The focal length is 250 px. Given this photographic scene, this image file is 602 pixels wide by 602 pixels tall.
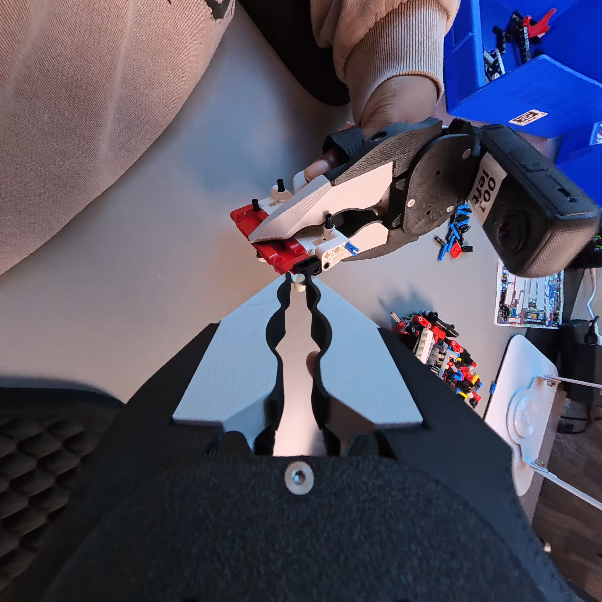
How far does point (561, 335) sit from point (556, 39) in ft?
1.63

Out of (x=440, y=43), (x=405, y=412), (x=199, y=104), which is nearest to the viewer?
(x=405, y=412)

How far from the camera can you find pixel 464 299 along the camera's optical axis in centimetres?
35.6

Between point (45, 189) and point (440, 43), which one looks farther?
point (440, 43)

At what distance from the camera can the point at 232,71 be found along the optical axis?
8.98 inches

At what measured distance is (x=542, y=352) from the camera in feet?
1.44

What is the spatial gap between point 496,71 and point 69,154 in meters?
0.55

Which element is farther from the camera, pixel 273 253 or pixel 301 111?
pixel 301 111

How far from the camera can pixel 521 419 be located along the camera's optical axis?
15.48 inches

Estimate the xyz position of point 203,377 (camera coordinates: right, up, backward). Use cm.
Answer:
(-2.9, -2.3, -7.5)

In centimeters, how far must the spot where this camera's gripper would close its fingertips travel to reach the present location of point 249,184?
13.3

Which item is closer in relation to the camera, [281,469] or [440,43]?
[281,469]

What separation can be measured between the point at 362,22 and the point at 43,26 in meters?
0.20

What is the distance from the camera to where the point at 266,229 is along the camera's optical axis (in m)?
0.17

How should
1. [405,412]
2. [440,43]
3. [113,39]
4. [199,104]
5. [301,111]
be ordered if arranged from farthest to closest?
[301,111]
[199,104]
[440,43]
[113,39]
[405,412]

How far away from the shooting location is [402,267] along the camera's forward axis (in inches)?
12.21

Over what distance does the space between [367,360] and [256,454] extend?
0.21m

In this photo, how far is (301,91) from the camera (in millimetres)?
256

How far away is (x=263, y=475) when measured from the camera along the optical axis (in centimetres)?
5.0

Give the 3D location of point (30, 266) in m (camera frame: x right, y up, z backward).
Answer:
(-0.186, 0.023, -0.174)

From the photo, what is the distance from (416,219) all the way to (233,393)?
181 mm

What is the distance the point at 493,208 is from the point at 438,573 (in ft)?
0.61

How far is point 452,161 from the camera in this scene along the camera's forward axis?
163 millimetres

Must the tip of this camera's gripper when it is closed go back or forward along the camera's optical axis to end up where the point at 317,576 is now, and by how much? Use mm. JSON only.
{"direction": "back", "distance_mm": 114}

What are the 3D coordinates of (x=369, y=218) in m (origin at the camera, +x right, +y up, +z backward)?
(0.050, 0.060, -0.184)

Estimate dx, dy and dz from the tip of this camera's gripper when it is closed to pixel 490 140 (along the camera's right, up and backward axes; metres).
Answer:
(0.122, 0.089, -0.010)

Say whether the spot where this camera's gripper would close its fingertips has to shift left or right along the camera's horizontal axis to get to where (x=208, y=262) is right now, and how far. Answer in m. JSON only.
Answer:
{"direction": "left", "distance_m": 0.081}
